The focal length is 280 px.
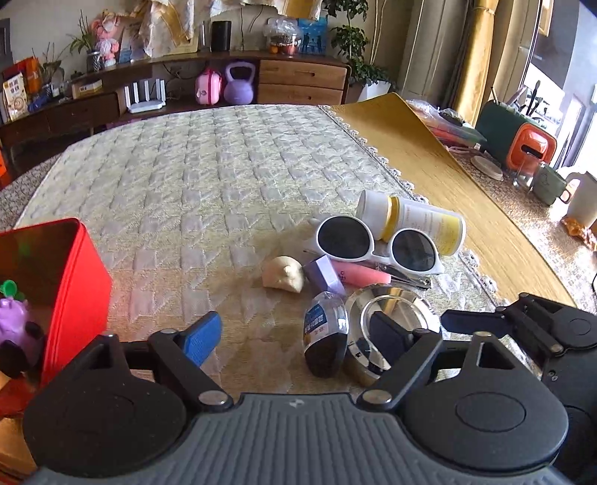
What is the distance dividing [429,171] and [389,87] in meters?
1.485

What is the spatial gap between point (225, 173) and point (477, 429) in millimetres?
329

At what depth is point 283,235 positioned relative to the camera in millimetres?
254

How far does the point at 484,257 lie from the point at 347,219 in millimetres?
180

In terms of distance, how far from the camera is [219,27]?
1237mm

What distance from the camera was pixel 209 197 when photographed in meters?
0.281

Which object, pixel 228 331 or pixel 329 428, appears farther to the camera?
pixel 228 331

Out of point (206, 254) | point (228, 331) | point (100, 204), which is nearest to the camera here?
point (228, 331)

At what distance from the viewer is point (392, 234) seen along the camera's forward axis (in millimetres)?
233

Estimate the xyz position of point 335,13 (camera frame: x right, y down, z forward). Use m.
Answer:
(0.237, -1.393, 1.208)

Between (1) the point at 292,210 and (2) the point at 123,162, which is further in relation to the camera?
(2) the point at 123,162

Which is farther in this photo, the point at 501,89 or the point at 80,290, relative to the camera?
the point at 501,89

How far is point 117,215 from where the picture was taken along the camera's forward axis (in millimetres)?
248

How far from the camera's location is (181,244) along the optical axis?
231mm

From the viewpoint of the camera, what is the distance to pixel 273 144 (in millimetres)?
387

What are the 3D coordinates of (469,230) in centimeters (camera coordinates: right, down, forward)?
(21.9, -2.3, 30.2)

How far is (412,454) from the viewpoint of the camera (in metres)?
0.040

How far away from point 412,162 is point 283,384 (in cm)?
39.3

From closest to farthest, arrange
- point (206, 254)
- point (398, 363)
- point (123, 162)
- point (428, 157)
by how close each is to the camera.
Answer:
1. point (398, 363)
2. point (206, 254)
3. point (123, 162)
4. point (428, 157)

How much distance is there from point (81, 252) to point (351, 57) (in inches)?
70.19

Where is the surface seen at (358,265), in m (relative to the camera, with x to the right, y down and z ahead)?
(0.049, 0.013, 0.213)

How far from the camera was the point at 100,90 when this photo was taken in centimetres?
116.7

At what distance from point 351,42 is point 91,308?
5.939 ft
